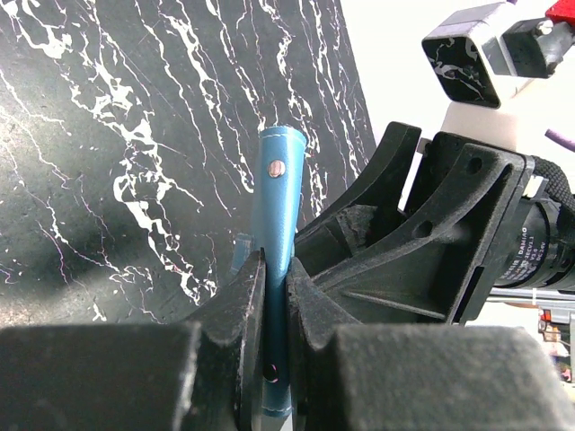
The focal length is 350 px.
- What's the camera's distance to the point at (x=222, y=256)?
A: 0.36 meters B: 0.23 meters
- A
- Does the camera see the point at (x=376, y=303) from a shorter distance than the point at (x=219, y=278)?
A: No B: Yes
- B
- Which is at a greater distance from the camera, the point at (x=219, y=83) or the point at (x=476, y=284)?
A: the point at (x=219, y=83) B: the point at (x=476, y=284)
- A
